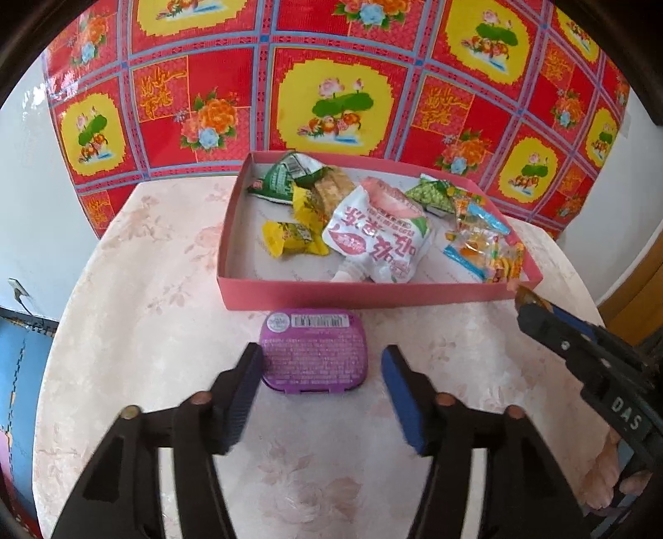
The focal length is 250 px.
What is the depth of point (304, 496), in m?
0.096
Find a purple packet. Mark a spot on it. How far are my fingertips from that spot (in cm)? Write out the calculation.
Where the fingertips would meet: pixel (321, 348), depth ≈ 13.1 cm
Purple packet: pixel (311, 348), depth ≈ 12.3 cm
Ahead = object depth − fingertip depth = 12.3 − 13.1 = -0.8 cm
Right of the fingertips ≈ -0.5 cm
Down from the fingertips ≈ -0.2 cm
Distance = √(ahead² + right² + down²) = √((-0.8)² + (-0.5)² + (-0.2)²) = 1.0 cm
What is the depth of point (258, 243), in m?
0.194
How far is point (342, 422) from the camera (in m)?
0.125
